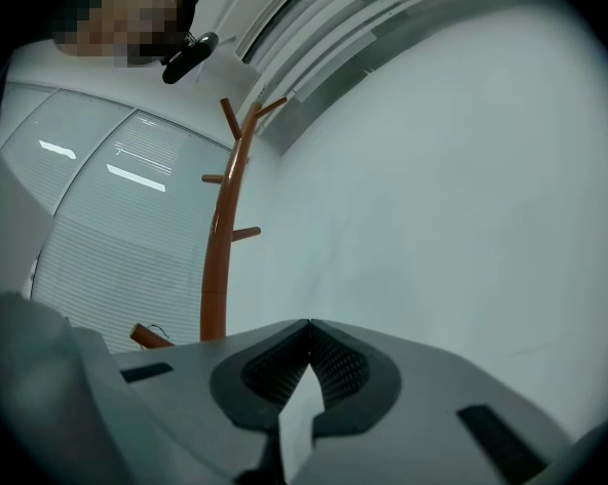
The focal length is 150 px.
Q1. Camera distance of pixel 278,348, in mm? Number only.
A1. 70

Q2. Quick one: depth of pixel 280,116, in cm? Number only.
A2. 130.8

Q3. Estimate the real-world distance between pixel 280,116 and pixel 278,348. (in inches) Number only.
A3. 71.9

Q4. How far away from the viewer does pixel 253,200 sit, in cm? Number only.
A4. 103.9

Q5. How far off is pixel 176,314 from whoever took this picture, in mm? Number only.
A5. 612

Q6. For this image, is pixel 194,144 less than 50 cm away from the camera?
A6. No.

